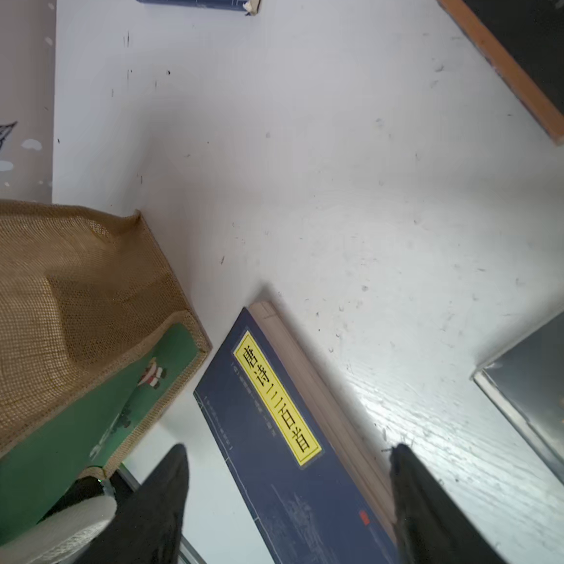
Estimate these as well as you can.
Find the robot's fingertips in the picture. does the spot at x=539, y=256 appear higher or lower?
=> higher
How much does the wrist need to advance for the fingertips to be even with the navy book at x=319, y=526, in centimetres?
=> 5.9 cm
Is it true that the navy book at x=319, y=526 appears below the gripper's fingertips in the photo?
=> yes
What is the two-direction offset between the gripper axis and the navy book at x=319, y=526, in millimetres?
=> 19 mm to the right; 142 mm down
